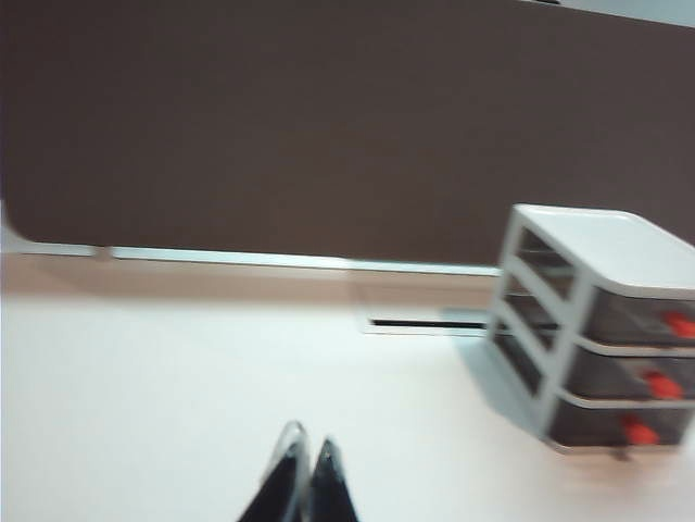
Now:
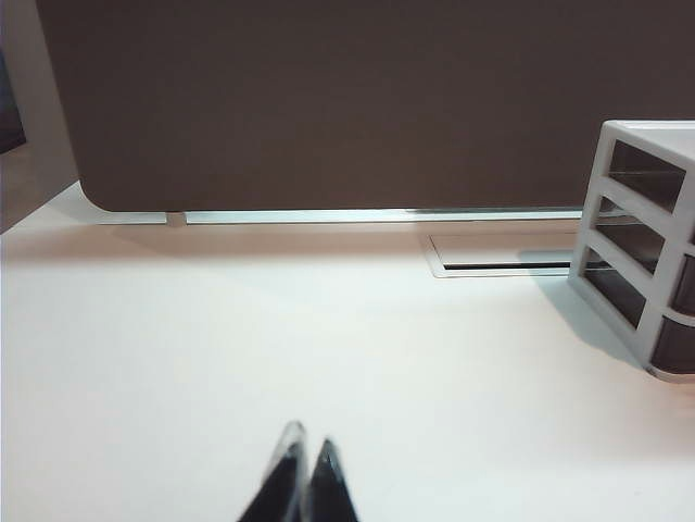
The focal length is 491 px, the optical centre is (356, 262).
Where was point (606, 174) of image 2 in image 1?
[515, 254]
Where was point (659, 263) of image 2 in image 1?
[555, 347]
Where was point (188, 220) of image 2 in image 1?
[116, 254]
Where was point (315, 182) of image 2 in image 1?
[252, 227]
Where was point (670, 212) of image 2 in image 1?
[564, 300]
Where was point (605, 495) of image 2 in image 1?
out of view
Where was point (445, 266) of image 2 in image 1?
[373, 321]
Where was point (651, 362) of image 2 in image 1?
[545, 434]
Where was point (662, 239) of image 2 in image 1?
[558, 325]
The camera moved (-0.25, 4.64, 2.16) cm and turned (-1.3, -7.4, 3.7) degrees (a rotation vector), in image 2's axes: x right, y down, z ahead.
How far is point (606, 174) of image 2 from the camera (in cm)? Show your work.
Same point in image 1: (515, 254)
Lens distortion: small
Corrected for the turn = (515, 254) rotated by (1.3, 7.4, -3.7) degrees = (587, 229)
Parallax in y = 229 - 174 = 55 px
Pixels from centre = 229 - 262 = -33 px
Depth = (focal length · move down - pixels from centre · move ahead) / parallax = (491 · 4.64 - (-33) · 2.16) / 55 = (2278.24 - (-71.28)) / 55 = 2349.52 / 55 = 42.7 cm
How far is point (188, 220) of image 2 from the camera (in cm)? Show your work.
Same point in image 1: (116, 254)
Lens distortion: small
Corrected for the turn = (116, 254) rotated by (1.3, 7.4, -3.7) degrees = (190, 256)
Parallax in y = 256 - 220 = 36 px
Pixels from centre = 256 - 262 = -6 px
Depth = (focal length · move down - pixels from centre · move ahead) / parallax = (491 · 4.64 - (-6) · 2.16) / 36 = (2278.24 - (-12.96)) / 36 = 2291.2 / 36 = 63.6 cm
